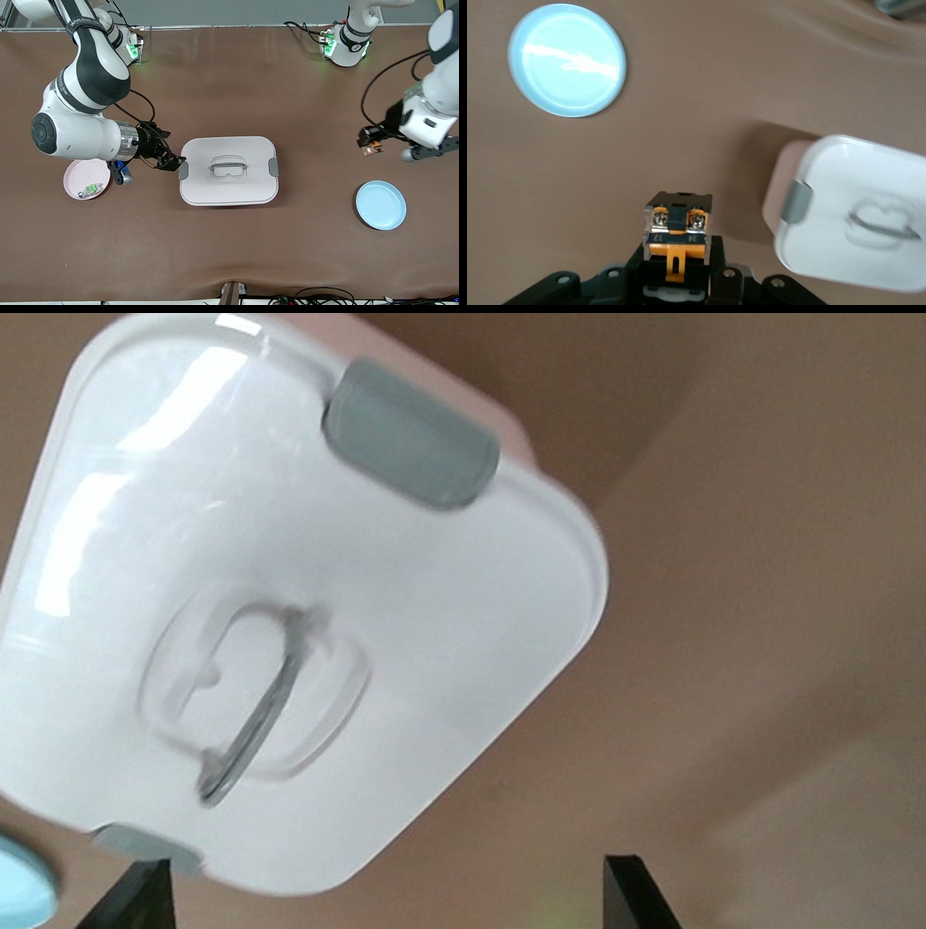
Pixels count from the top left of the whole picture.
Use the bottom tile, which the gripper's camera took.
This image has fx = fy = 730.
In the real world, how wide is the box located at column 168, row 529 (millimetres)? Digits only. 237
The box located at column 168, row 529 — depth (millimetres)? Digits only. 298
